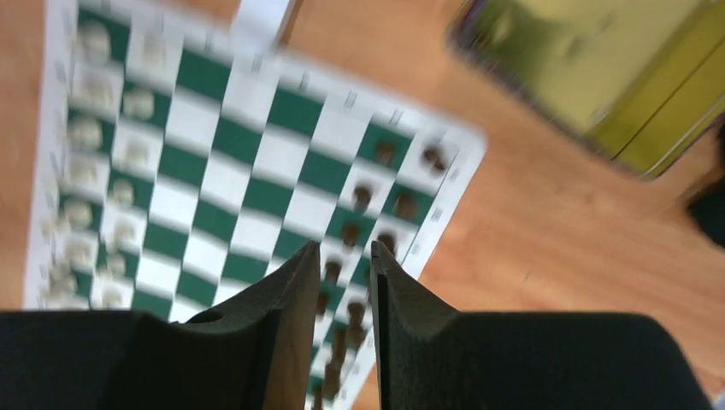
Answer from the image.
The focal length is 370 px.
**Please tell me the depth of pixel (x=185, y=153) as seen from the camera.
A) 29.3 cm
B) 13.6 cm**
A

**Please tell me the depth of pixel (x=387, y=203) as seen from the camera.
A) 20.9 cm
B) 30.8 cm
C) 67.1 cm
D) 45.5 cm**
B

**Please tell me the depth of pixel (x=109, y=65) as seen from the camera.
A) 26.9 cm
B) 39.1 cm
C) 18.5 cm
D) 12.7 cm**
A

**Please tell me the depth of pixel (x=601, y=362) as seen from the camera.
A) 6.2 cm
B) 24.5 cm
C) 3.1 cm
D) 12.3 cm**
C

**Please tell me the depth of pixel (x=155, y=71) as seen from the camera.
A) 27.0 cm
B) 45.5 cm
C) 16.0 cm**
A

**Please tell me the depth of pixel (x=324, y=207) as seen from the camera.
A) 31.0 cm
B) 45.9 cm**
A

